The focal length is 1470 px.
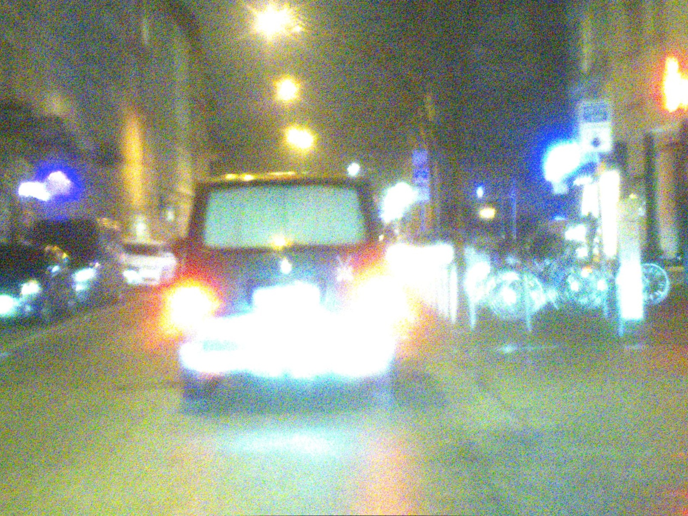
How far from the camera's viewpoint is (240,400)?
457 inches

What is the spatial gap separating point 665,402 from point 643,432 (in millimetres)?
1588

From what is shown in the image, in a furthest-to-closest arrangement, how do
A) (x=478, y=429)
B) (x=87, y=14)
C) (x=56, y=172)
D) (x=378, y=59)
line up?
(x=87, y=14)
(x=56, y=172)
(x=378, y=59)
(x=478, y=429)

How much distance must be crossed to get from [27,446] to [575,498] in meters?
4.27

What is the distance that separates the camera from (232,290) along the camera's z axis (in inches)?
458

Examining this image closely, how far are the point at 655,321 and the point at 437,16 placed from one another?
74.8ft

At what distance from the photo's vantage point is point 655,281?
2077 cm

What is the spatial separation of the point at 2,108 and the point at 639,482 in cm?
3596

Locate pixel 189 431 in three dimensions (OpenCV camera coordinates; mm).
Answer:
(-1191, 1331, 11382)

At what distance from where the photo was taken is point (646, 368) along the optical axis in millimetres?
14693

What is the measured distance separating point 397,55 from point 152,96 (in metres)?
38.7

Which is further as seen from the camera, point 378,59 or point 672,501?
point 378,59

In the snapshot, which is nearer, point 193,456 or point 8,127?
point 193,456

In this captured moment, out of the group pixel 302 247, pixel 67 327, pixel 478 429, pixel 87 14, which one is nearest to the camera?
pixel 478 429

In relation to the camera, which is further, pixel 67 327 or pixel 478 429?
pixel 67 327

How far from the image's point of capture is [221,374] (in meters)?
11.5

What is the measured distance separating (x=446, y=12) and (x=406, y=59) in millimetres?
3506

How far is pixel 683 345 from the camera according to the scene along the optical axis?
18.1 metres

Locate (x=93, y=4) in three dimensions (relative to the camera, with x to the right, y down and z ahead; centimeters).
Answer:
(-1012, -1020, 5967)

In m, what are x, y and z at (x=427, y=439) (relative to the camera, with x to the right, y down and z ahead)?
(0.60, 1.30, 10.65)

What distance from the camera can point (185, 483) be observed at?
8.77m

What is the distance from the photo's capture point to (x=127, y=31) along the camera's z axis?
6790 cm

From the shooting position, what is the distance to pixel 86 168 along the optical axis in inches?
2171
